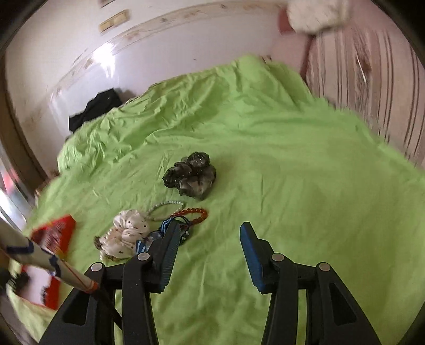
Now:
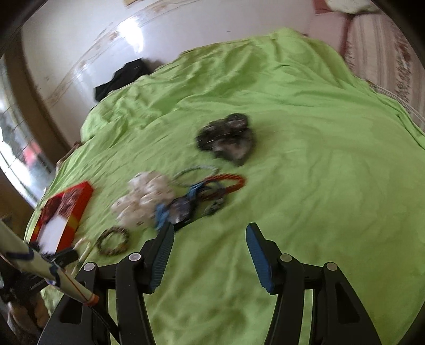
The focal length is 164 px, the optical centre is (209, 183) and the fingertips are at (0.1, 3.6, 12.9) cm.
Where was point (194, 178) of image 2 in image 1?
[165, 213]
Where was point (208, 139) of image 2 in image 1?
[174, 179]
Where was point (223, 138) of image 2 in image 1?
[187, 177]
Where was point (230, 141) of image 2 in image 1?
[193, 179]
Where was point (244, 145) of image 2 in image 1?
[206, 181]
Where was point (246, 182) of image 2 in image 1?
[208, 214]
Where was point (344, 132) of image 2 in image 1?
[298, 158]
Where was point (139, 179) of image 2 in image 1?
[120, 216]
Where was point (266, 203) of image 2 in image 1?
[225, 231]
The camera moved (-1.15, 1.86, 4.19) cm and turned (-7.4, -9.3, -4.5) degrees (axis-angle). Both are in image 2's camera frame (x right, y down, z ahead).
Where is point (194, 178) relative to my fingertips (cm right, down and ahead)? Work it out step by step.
Match in image 1: (165, 213)
Lens distortion: small
Without the rotation = (165, 213) rotated by (7.4, 9.3, 4.5) degrees = (192, 189)
Disparity in y = 189 − 178 = 11 px
Pixels from centre = 189 − 183 = 6 px
Depth = (focal length × move down − pixels from centre × move ahead) / disparity = (164 × 1.86 − 6 × 4.19) / 11 = (305.04 − 25.14) / 11 = 279.9 / 11 = 25.4 cm
Right of the camera = (x − centre x) × depth / focal length = (194 − 209) × 25.4 / 164 = -2.3 cm
Down from the camera = (y − centre y) × depth / focal length = (178 − 183) × 25.4 / 164 = -0.8 cm
Offset = (right, down, depth) − fingertips = (-2.3, -0.8, 25.4) − (0.1, 3.6, 12.9) = (-2.4, -4.4, 12.5) cm
Would closing now pinch that exact spot? no
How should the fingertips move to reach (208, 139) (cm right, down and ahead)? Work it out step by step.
Match in image 1: (174, 179)
Lens distortion: small
Without the rotation = (174, 179) rotated by (7.4, 9.3, 4.5) degrees = (202, 156)
Disparity in y = 156 − 139 = 17 px
Pixels from centre = 156 − 183 = -27 px
Depth = (focal length × move down − pixels from centre × move ahead) / disparity = (164 × 1.86 − (-27) × 4.19) / 17 = (305.04 − (-113.13)) / 17 = 418.17 / 17 = 24.6 cm
Right of the camera = (x − centre x) × depth / focal length = (208 − 209) × 24.6 / 164 = -0.2 cm
Down from the camera = (y − centre y) × depth / focal length = (139 − 183) × 24.6 / 164 = -6.6 cm
Offset = (right, down, depth) − fingertips = (-0.2, -6.6, 24.6) − (0.1, 3.6, 12.9) = (-0.3, -10.2, 11.7) cm
Would closing now pinch that exact spot? no
